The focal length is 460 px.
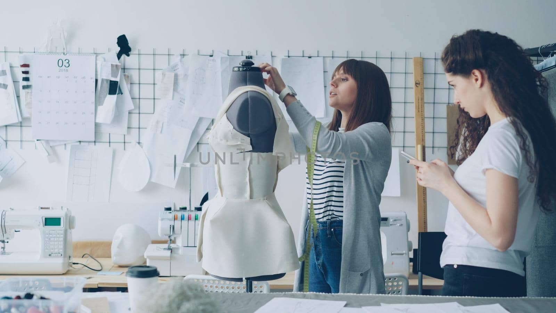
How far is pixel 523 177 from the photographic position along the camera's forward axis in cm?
121

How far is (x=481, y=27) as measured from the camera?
289cm

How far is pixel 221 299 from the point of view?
4.00 ft

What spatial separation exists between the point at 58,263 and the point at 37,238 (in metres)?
0.49

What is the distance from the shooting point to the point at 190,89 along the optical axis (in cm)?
283

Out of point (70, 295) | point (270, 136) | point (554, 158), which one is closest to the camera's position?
point (70, 295)

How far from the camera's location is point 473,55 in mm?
1267

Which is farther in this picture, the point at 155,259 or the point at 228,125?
the point at 155,259

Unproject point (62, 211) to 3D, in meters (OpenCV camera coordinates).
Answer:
(-1.15, 0.29, 2.46)

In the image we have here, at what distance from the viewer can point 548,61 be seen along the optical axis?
6.80ft

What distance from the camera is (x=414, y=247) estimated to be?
288 cm

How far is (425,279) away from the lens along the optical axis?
247cm

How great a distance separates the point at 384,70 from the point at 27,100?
7.16ft

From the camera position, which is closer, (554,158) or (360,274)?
(554,158)

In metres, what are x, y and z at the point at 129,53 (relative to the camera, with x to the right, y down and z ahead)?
(-0.90, -0.63, 2.80)

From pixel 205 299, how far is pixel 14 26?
254cm

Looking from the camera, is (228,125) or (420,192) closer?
(228,125)

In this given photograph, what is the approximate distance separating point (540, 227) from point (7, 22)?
10.1ft

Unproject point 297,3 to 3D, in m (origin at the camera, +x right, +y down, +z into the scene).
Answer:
(0.12, -0.94, 2.85)

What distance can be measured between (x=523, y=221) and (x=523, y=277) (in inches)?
6.9

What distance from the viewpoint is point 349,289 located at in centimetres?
163

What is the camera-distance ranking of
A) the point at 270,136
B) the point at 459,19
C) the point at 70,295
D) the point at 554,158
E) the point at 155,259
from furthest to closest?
the point at 459,19
the point at 155,259
the point at 270,136
the point at 554,158
the point at 70,295

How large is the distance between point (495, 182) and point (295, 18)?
6.45 feet
